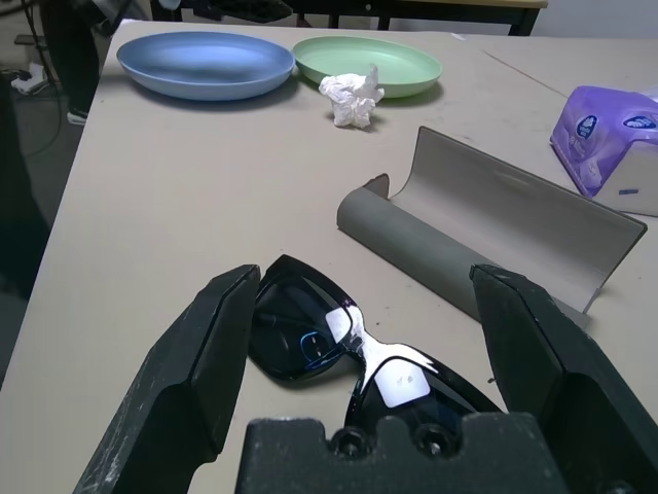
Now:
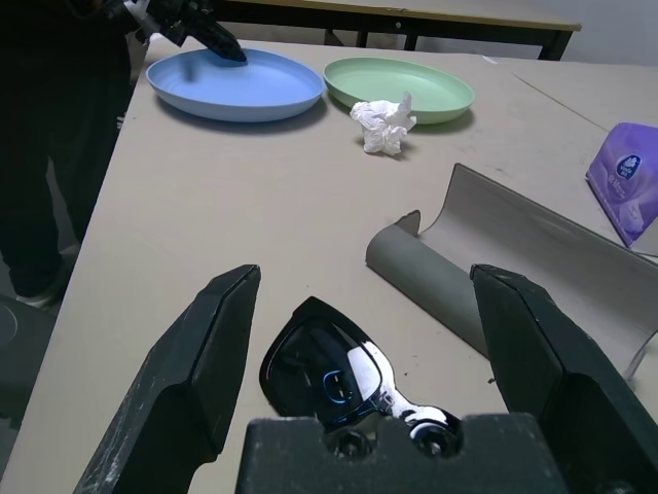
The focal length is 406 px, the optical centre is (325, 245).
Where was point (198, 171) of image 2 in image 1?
[170, 147]
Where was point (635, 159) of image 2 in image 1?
[593, 118]
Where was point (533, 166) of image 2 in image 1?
[499, 133]
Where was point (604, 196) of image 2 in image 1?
[566, 157]
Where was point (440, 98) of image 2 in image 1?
[409, 73]
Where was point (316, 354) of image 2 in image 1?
[289, 307]
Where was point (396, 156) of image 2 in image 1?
[366, 129]
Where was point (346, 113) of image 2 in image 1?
[316, 89]
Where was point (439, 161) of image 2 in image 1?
[408, 131]
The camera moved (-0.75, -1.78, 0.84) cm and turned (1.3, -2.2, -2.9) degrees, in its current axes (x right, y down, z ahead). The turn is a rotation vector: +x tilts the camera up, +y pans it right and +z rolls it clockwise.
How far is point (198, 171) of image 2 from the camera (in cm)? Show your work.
Match in image 1: (170, 147)
Lens distortion: small
With the camera's turn undone = (170, 147) rotated by (-1.3, 2.2, 2.9) degrees = (193, 151)
Disparity in y = 151 - 171 = -20 px
Pixels from centre = 151 - 245 = -94 px
Depth = (focal length · move down - pixels from centre · move ahead) / disparity = (406 · (-1.78) - (-94) · 0.84) / (-20) = (-722.68 - (-78.96)) / (-20) = -643.72 / (-20) = 32.2 cm
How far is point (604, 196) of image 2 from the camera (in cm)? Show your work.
Match in image 1: (566, 157)
Lens distortion: small
With the camera's turn undone = (566, 157) rotated by (-1.3, 2.2, 2.9) degrees = (590, 178)
Disparity in y = 178 - 196 = -18 px
Pixels from centre = 178 - 245 = -67 px
Depth = (focal length · move down - pixels from centre · move ahead) / disparity = (406 · (-1.78) - (-67) · 0.84) / (-18) = (-722.68 - (-56.28)) / (-18) = -666.4 / (-18) = 37.0 cm
